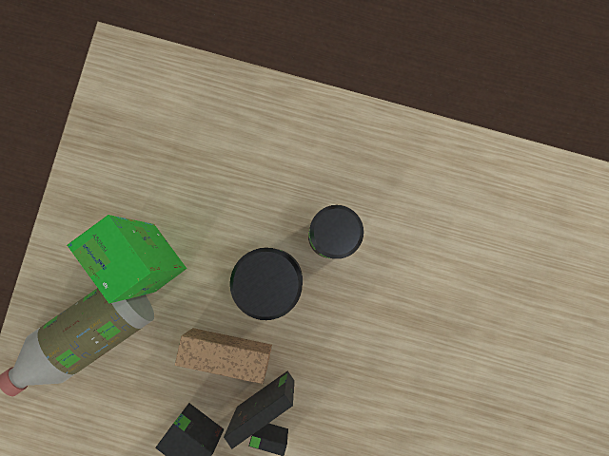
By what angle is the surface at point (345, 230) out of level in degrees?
around 0°

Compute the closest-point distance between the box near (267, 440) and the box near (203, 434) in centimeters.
around 3.5 centimetres

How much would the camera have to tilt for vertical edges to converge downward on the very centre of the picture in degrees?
around 3°

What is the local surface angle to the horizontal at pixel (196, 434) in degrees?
around 89°

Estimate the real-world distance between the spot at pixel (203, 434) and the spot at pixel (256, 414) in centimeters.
around 9.0 centimetres

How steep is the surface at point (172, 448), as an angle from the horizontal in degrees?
around 0°

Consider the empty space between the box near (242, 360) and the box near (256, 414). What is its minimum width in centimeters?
around 1.4 centimetres

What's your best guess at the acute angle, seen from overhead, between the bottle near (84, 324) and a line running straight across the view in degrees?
around 35°

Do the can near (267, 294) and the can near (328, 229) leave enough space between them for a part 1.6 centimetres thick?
yep

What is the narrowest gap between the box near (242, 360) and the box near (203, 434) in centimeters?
around 5.6 centimetres

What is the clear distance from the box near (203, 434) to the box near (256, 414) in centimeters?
around 2.8 centimetres

